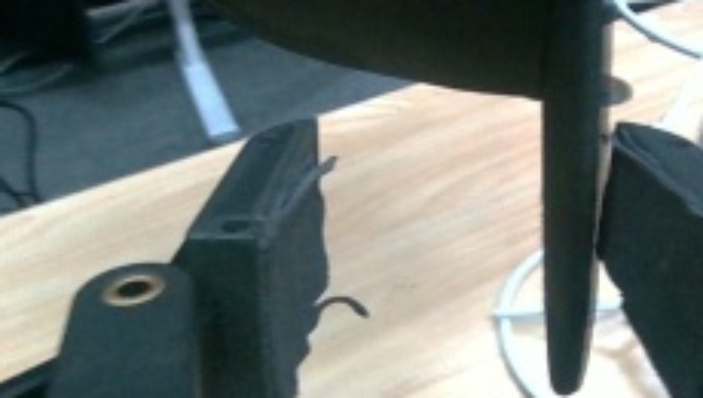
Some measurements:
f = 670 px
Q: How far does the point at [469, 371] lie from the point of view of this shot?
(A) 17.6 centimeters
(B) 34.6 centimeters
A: B
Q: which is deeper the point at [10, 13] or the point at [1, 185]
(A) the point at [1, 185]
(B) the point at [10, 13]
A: B
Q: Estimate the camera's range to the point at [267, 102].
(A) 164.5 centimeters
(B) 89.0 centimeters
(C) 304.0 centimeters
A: A
